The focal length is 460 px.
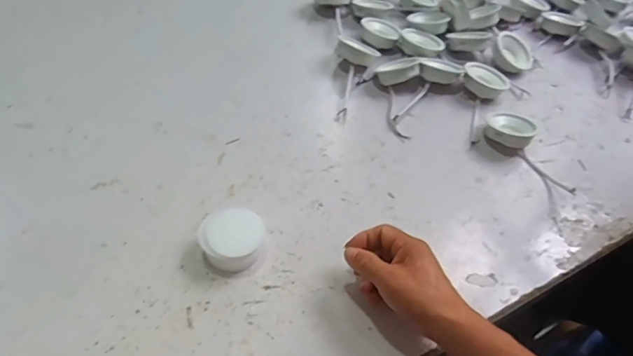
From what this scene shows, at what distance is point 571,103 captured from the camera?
2.344 feet

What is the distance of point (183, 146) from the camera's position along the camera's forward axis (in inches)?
23.45

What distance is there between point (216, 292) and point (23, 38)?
21.34 inches

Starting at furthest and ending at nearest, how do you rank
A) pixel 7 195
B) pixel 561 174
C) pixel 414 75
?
pixel 414 75
pixel 561 174
pixel 7 195

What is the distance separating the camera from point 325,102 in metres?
0.669

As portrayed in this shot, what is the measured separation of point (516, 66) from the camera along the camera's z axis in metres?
0.738

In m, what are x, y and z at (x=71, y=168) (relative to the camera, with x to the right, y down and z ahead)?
(-0.296, -0.011, 0.561)

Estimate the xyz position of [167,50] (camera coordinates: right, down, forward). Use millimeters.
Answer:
(-231, -197, 718)

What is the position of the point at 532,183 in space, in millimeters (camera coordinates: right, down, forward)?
(277, 7, 595)

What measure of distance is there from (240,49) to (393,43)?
24.3 centimetres

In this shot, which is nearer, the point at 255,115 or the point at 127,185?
the point at 127,185

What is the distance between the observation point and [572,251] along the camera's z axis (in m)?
0.535

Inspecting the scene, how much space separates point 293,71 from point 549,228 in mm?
408

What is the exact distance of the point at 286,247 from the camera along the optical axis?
513 millimetres

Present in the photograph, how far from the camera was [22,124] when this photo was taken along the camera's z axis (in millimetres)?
599

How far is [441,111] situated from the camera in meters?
0.678

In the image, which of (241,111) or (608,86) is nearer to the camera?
(241,111)

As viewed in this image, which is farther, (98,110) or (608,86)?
(608,86)

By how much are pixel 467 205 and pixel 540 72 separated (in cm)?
32.8

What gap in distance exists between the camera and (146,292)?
468mm

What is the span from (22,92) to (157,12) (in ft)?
0.842

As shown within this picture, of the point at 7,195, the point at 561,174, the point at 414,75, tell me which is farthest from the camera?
the point at 414,75

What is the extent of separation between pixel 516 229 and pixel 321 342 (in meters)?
0.271
